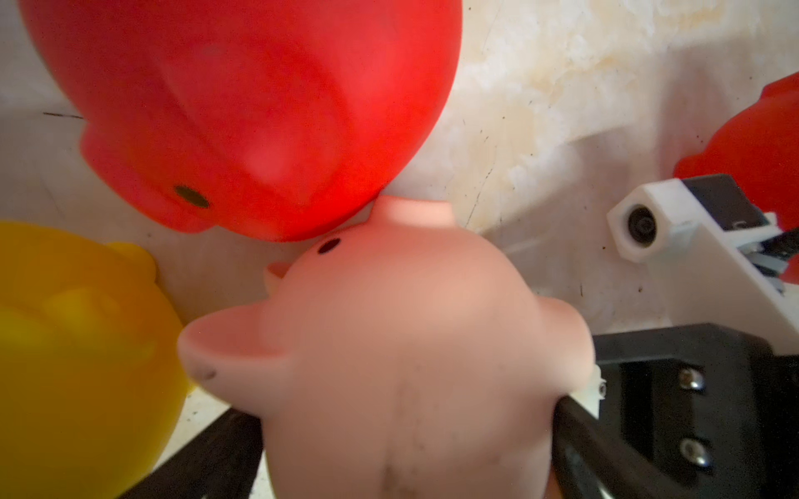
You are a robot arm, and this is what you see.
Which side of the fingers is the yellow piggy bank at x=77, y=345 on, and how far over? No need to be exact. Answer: That's 3 in to the left.
